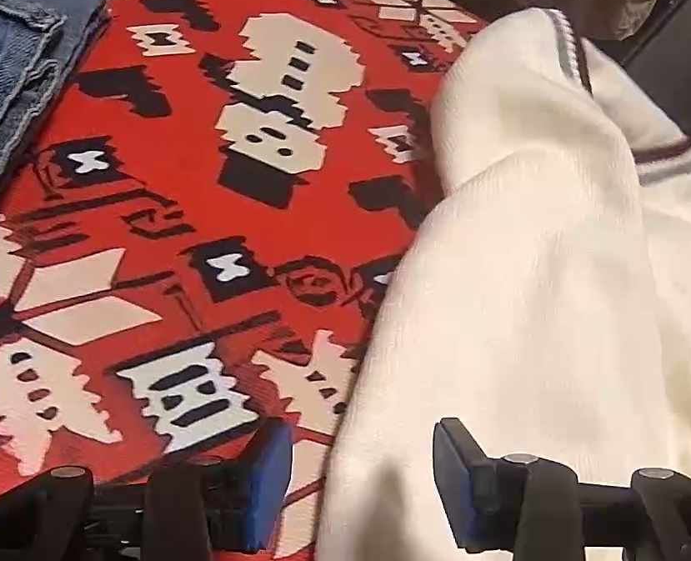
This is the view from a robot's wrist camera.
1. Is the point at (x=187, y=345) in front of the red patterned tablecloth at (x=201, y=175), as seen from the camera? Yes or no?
Yes.
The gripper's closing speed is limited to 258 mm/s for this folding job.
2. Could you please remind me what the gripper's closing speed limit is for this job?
The gripper's closing speed is limited to 258 mm/s.
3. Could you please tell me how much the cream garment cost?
I can't tell what the garment cost from this photo.
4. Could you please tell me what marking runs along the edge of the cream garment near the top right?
Dark stripes
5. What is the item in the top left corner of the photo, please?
It appears to be a folded piece of blue denim, such as a pair of jeans.
